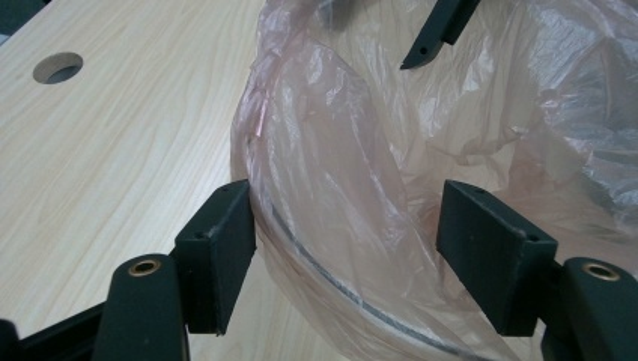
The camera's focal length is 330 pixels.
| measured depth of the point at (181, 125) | 31.0 cm |
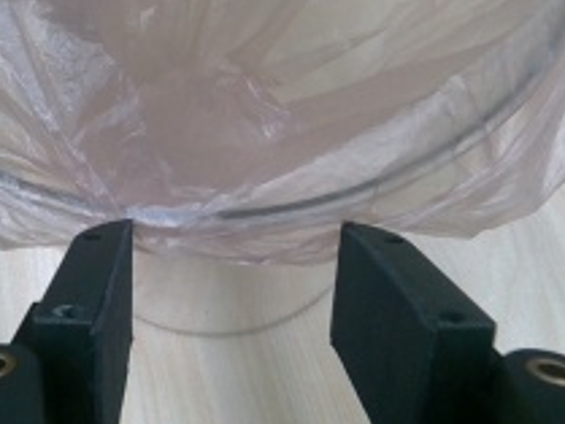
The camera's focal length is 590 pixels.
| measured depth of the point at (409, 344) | 8.2 cm |
